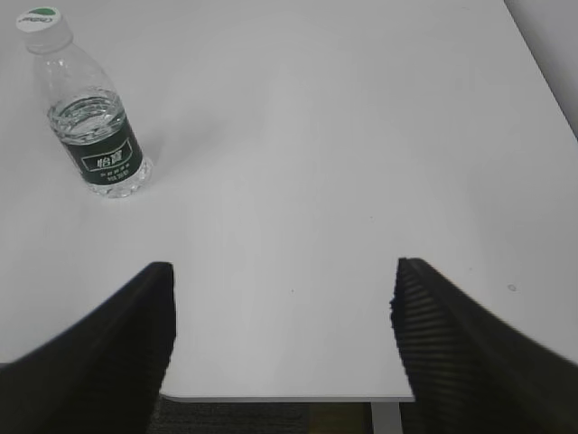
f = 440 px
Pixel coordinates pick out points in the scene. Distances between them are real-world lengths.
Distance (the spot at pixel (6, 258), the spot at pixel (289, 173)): 26.3 cm.
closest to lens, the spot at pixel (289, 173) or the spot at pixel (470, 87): The spot at pixel (289, 173).
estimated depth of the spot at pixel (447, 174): 43.8 cm.
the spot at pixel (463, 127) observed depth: 47.5 cm.
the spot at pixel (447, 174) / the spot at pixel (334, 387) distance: 23.3 cm.
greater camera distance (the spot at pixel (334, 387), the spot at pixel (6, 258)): The spot at pixel (6, 258).
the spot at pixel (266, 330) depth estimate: 34.7 cm.
